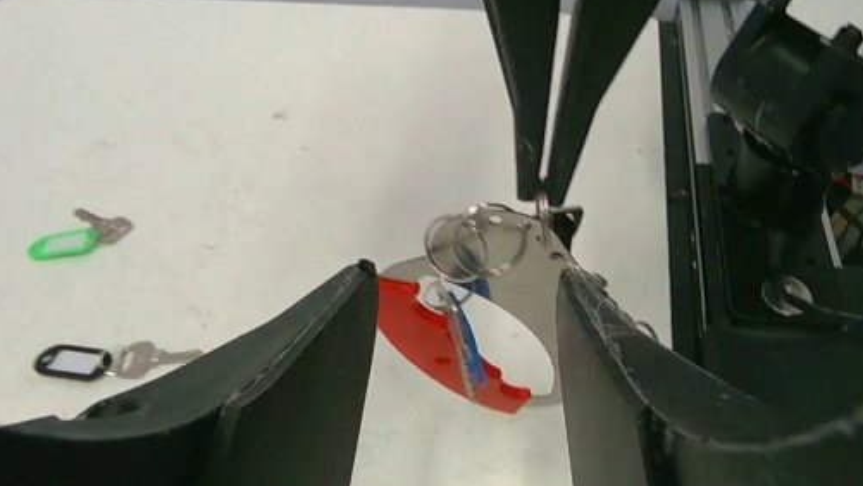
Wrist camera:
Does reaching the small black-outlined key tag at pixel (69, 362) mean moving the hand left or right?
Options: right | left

left

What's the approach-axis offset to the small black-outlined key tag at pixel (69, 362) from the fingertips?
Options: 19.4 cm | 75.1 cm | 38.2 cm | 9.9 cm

9.9 cm

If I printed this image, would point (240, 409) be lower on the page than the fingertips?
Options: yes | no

yes

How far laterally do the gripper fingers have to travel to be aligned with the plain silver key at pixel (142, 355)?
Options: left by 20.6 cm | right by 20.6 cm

left by 20.6 cm

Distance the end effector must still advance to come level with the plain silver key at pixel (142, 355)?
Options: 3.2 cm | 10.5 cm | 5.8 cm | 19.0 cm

10.5 cm

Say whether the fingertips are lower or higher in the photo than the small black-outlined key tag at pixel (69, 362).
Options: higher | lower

higher

